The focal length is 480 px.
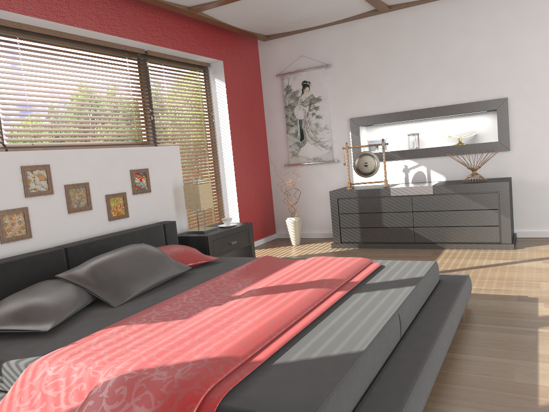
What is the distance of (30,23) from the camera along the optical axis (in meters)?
3.32

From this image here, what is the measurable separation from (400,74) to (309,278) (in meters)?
3.31

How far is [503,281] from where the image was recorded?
10.9ft

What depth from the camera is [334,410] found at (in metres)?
1.38

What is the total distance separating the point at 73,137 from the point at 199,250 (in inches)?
52.7

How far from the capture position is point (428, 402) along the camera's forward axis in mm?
1862

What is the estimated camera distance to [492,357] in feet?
7.19

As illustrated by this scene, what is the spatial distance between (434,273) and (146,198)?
236 cm

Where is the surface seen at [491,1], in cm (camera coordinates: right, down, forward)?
(207, -195, 455)

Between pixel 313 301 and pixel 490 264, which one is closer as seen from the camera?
pixel 313 301

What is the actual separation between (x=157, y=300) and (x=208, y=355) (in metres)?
1.01

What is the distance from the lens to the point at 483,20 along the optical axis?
15.1ft

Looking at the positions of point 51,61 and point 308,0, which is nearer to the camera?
point 51,61

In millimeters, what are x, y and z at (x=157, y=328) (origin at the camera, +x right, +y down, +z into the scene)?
(-494, 517, 2016)

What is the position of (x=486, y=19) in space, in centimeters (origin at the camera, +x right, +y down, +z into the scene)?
(204, -180, 459)

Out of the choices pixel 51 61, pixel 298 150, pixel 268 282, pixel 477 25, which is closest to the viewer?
pixel 268 282

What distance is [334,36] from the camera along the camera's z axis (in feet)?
17.5

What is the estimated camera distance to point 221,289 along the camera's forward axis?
252 centimetres

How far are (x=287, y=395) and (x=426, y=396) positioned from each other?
2.06 feet

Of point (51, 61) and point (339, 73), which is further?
point (339, 73)

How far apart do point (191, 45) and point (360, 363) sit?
3.89m

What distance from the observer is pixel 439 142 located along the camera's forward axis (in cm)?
518

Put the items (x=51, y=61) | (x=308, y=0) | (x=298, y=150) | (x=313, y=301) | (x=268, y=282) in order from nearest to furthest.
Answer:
(x=313, y=301), (x=268, y=282), (x=51, y=61), (x=308, y=0), (x=298, y=150)
